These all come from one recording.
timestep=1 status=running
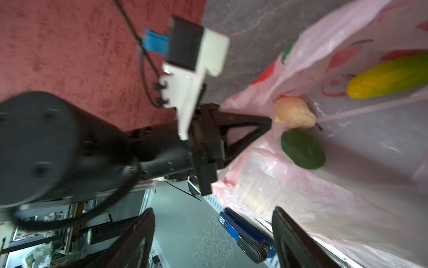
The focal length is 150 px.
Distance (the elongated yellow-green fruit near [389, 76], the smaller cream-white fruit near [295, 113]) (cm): 13.7
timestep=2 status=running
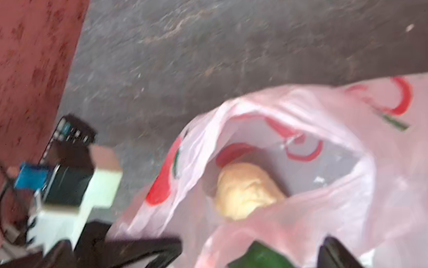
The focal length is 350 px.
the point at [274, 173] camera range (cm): 45.5
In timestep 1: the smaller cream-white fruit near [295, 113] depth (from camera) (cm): 30.1
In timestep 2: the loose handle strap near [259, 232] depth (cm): 19.9
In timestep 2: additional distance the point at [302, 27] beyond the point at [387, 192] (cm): 26.3
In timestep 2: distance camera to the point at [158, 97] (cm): 58.8
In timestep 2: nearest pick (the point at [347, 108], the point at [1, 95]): point at [347, 108]
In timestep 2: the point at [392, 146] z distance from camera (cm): 19.2
